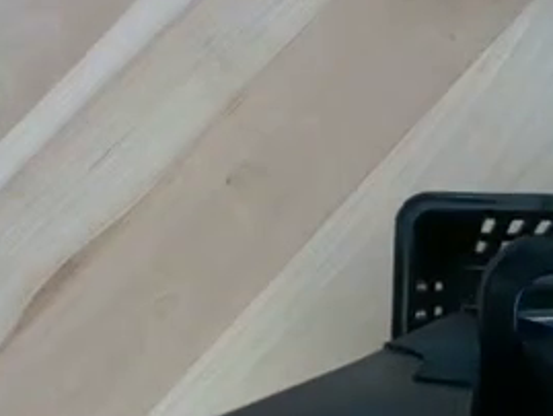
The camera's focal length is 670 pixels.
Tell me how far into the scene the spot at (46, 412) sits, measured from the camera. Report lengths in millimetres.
221 mm
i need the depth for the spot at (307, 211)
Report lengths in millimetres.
215 mm
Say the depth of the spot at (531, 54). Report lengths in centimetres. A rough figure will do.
21 cm
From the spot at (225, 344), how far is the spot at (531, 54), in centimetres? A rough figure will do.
14 cm
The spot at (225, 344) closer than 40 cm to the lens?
yes
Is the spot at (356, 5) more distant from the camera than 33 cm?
no
